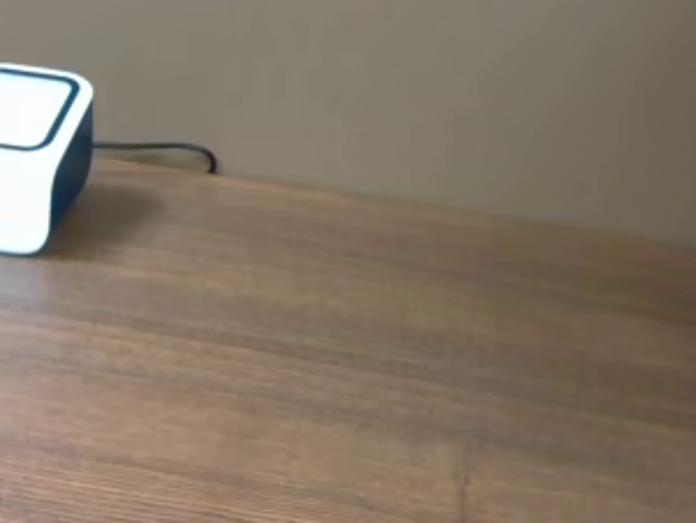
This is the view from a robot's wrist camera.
[INFO] camera range to the surface at (283, 348): 17.1 in.
[INFO] measured depth of the surface at (565, 54): 22.7 in.
[INFO] viewer distance to the surface at (574, 413): 16.6 in.
[INFO] the surface at (181, 292) distance from viewpoint: 18.5 in.
[INFO] front-most of the surface at (553, 380), the surface at (542, 100): The surface at (553, 380).
[INFO] dist the surface at (542, 100) to the surface at (574, 413): 10.9 in.
[INFO] the surface at (565, 54) to the surface at (553, 380) straight line: 10.7 in.
[INFO] the surface at (137, 225) depth estimate: 21.1 in.
